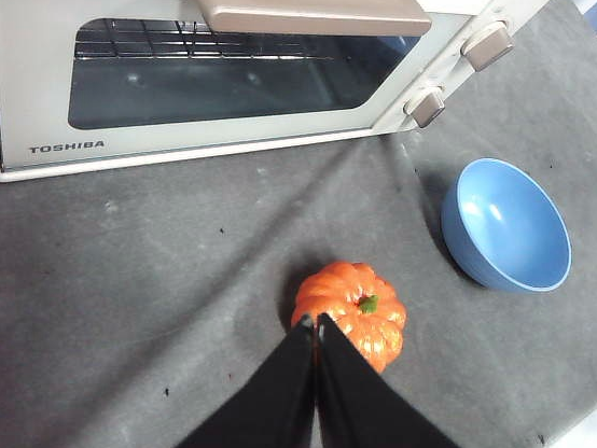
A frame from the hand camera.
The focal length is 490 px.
[request] depth from camera for the point at 253,191
Give it in millimeters.
[reply] 417
[request] The point at 198,194 is how far from the camera? Give it in millimeters.
[reply] 393
[request] I want to know how far the point at 12,71 is from the camera. Give it in millimeters.
[reply] 233
[request] Find the distance between the point at 301,375 and the camera. Give it in millimeters.
[reply] 92
[request] Figure out the depth difference between the point at 462,214 and the closer point at 432,1
Give it in millimeters.
[reply] 125
[request] What is the distance between the camera and the point at 584,157? Give it in millimeters.
[reply] 677
